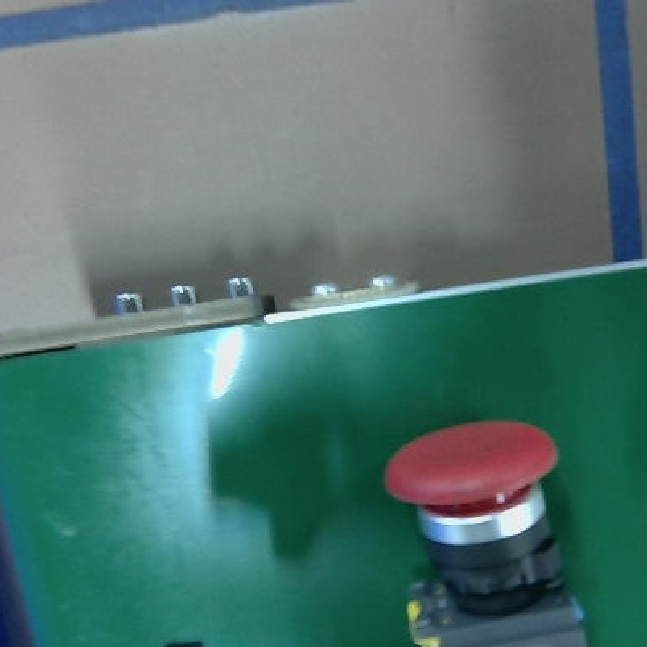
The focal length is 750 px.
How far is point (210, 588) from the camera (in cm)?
19.8
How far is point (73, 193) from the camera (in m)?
0.247
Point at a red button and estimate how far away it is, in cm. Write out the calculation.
Pixel: (467, 462)
Edge pixels: (385, 475), (556, 450)
Size in the image = √((556 − 385)² + (475 − 450)²) = 173 px
Physical size ≈ 4.3 cm
Distance = focal length × physical size ÷ size in the image = 750 × 4.3 ÷ 173 = 18.6 cm
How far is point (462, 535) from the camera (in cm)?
17.9
